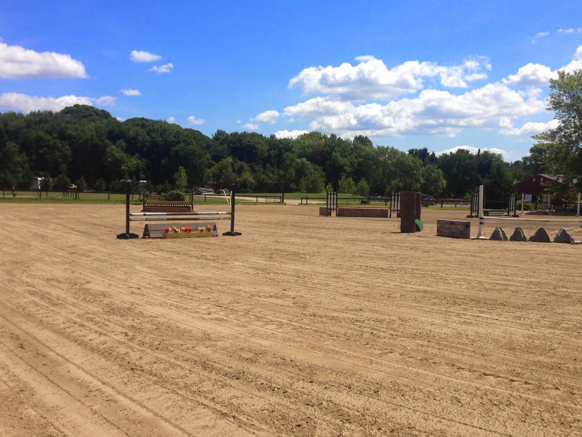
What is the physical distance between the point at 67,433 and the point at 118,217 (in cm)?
2459

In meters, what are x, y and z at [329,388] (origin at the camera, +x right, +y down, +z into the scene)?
(0.31, 1.39, 4.09)

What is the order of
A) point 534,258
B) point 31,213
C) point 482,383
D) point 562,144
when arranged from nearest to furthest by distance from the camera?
point 482,383
point 534,258
point 31,213
point 562,144

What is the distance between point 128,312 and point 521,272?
7.55 meters

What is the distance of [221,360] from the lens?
476 centimetres

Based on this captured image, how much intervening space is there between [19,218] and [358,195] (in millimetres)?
53334

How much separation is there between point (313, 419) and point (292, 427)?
0.18 m

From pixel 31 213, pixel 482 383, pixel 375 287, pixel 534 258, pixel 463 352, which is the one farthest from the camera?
pixel 31 213

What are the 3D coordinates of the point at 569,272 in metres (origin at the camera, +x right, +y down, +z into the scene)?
(5.49, 1.07, 9.96)

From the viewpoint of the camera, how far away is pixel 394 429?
11.2ft

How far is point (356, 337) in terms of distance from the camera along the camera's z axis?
218 inches

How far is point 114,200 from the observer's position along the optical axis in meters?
50.3

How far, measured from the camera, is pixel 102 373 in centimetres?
439

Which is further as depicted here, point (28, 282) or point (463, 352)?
point (28, 282)

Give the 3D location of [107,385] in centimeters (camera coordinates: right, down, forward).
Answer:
(-153, 139, 413)

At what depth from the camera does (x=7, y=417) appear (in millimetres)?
3562

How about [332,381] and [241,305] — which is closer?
[332,381]

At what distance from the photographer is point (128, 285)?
836 centimetres

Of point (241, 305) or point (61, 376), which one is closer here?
point (61, 376)

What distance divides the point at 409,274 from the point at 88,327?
6032 millimetres

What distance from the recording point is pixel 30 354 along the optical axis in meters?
4.89

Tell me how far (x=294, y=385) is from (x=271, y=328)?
1711mm

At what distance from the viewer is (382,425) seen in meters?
3.46
